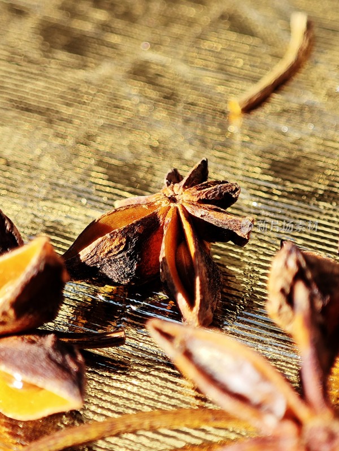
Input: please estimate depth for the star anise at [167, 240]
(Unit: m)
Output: approximately 0.108 m
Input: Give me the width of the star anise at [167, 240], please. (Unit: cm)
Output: approximately 2.5 cm
